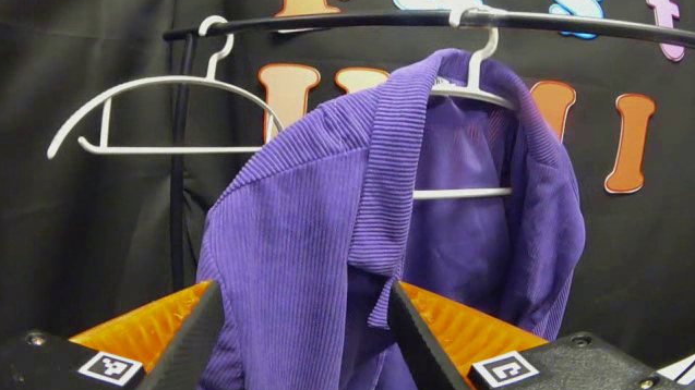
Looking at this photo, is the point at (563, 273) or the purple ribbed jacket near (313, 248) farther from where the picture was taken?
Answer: The point at (563, 273) is the more distant one.
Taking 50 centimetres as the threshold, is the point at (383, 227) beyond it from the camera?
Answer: Nope.
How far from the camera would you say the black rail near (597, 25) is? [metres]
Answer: Looks like 0.221 metres.
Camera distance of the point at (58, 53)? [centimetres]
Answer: Its depth is about 44.1 centimetres.
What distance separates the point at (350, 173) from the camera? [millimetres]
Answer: Approximately 231 millimetres.
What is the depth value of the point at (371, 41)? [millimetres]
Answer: It's 763 millimetres away.
